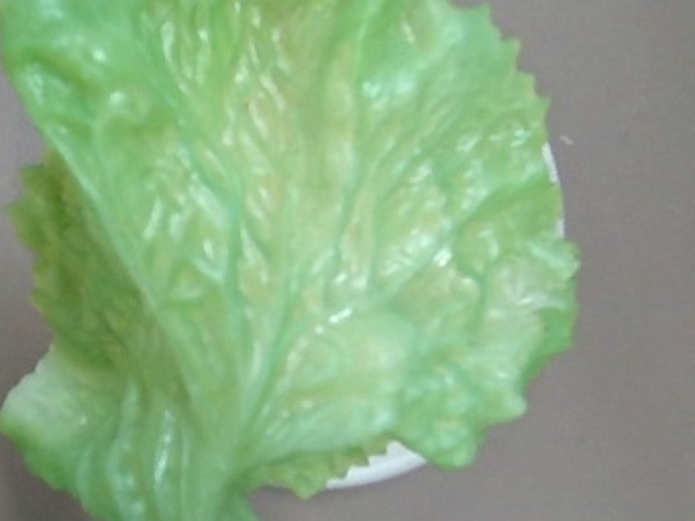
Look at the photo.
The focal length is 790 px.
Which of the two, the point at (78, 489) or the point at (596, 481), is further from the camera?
The point at (596, 481)
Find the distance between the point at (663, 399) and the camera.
37.3 centimeters
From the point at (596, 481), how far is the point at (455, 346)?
25.2 centimeters
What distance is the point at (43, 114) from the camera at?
11.4 centimeters
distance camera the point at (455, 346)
13.9 centimeters
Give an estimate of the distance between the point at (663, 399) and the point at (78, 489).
30.6 centimeters
